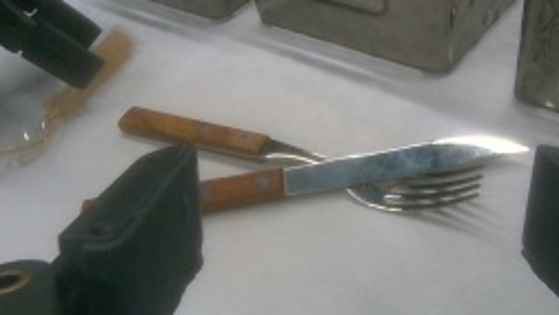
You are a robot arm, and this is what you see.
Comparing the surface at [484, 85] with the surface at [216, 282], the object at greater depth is the surface at [484, 85].
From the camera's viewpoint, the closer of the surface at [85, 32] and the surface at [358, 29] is the surface at [358, 29].
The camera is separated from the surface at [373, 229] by 0.202 m.
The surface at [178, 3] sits 0.378 m from the camera.
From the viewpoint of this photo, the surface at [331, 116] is 0.257 m away.
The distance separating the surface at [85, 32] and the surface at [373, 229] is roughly 0.265 m.
